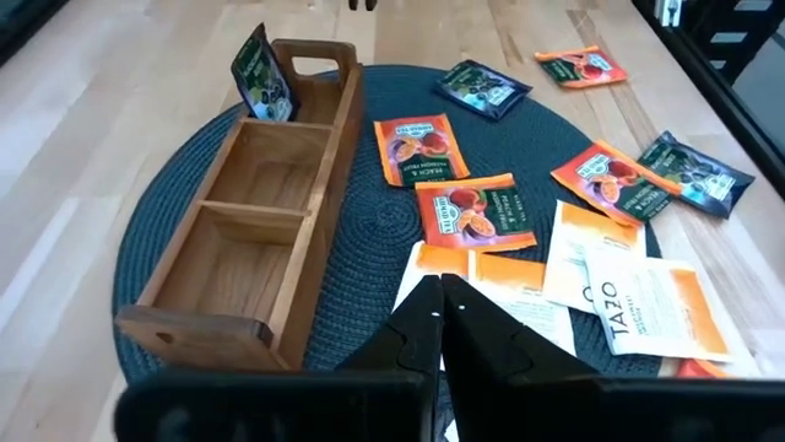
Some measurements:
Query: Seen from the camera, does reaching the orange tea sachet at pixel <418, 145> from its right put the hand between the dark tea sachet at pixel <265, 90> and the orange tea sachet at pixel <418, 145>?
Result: No.
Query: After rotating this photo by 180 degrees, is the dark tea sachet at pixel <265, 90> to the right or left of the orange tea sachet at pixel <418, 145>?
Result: Right.
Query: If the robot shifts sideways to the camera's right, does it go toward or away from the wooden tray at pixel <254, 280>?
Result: Away from.
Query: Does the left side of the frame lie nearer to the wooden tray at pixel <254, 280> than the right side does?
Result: Yes.
